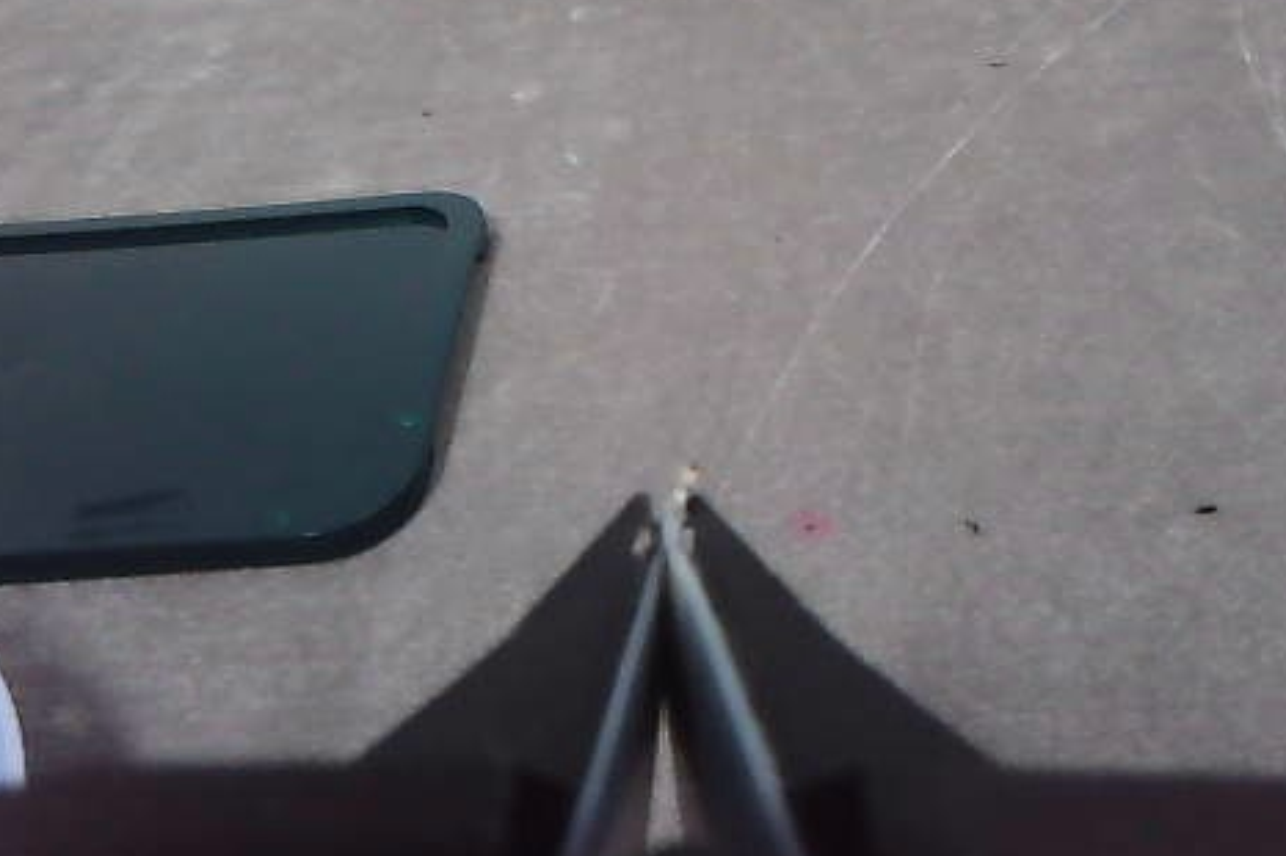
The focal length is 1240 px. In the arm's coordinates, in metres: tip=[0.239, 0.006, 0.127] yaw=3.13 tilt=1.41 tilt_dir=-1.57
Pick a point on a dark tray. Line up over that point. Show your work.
Dark tray: pixel (92, 382)
Going straight down, the gripper lands: below the image
Offset right in the image ≈ -0.170 m
Offset up in the image ≈ 0.203 m
Image right, in the arm's axes = (cos(yaw), sin(yaw)) = (cos(3.13), sin(3.13)) = (-1.000, 0.012)
Image up, in the arm's axes = (-sin(yaw), cos(yaw)) = (-0.012, -1.000)
Move = offset right × image right + offset up × image up = -0.170 × (-1.000, 0.012) + 0.203 × (-0.012, -1.000) = (0.168, -0.205) m
New position = tip + move = (0.239, 0.006) + (0.168, -0.205) = (0.407, -0.199) m
Length of the move = √(0.168² + (-0.205)²) = 0.265 m
Lined up before moving (within 0.02 m)? 0.265 ≥ 0.02, so no
